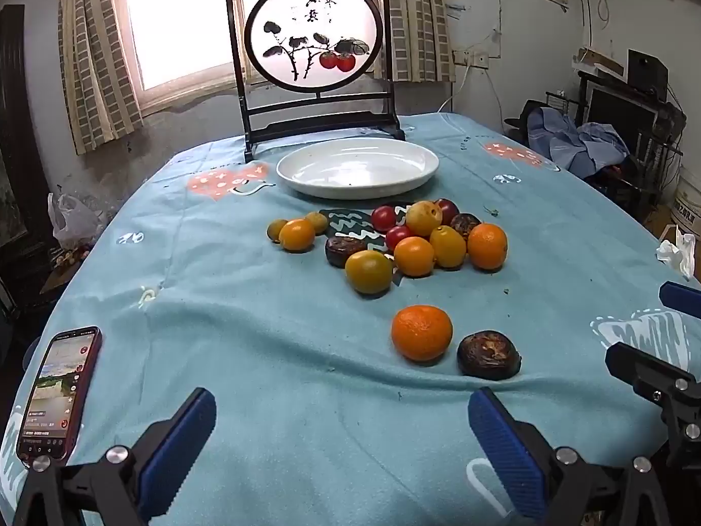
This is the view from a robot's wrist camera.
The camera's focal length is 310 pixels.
I'm about to grab the lone orange. How wide is it in meters? Use a full sentence. Answer: The real-world width of the lone orange is close to 0.044m.
Measure the straight-line distance from the empty white plate located at (359,168) to the framed round painting stand located at (313,64). Measure in meters. Use a full sentence. Answer: The direct distance between the empty white plate and the framed round painting stand works out to 0.322m.
Checking: how far is the dark brown fruit located at (489,355) from the lone orange located at (421,332) in meters? Use a full sentence. Answer: As the crow flies, the dark brown fruit to the lone orange is 0.049m.
Figure out whether the lone orange or the framed round painting stand is nearer the camera. Use a full sentence. Answer: Out of the framed round painting stand and the lone orange, closest to the camera is the lone orange.
